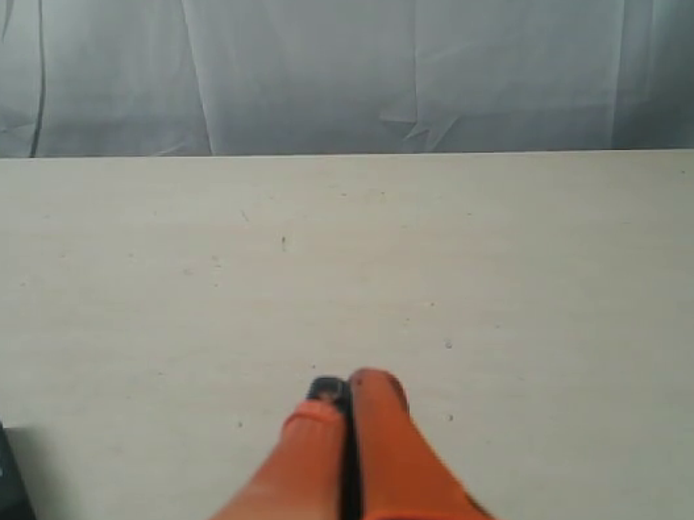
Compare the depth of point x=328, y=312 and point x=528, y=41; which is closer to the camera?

Pretty sure it's point x=328, y=312.

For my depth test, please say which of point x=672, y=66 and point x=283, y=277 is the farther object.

Point x=672, y=66 lies farther out.

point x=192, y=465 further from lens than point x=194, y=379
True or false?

False.

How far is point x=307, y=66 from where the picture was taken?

Somewhere near 28.2 inches.

